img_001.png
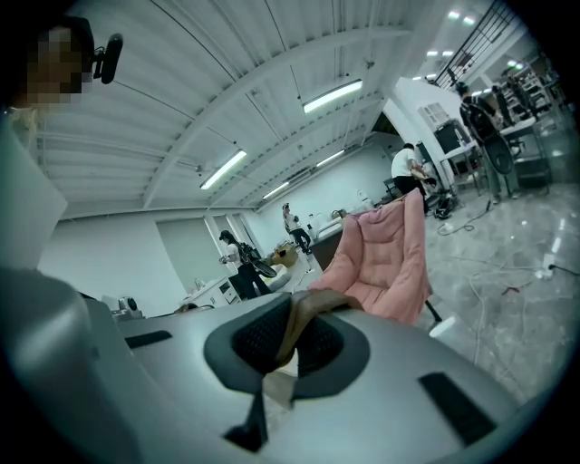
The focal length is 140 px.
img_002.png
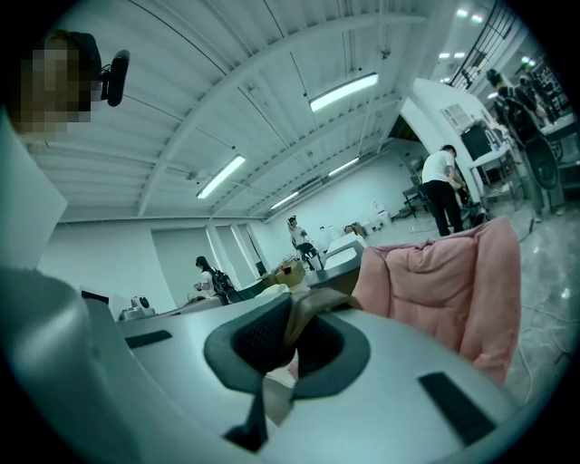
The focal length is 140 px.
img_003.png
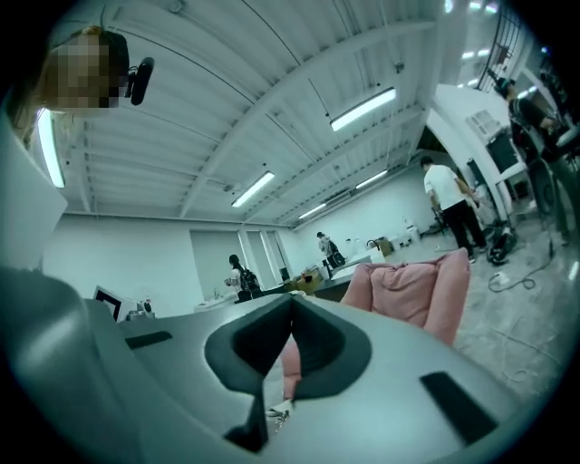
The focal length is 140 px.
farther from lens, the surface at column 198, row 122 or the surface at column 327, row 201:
surface at column 327, row 201
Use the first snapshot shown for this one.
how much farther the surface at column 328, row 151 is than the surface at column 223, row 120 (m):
2.63
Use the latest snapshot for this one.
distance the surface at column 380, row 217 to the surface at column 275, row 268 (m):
3.96
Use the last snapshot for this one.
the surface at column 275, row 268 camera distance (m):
4.50
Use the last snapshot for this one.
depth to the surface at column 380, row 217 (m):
4.16
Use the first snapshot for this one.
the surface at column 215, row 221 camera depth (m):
3.98
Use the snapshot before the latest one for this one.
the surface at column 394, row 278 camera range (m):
0.48
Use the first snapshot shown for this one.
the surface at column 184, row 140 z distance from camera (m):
1.37
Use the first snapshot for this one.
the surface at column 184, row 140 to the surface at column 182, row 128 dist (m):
0.19
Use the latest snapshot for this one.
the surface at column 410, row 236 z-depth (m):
3.79
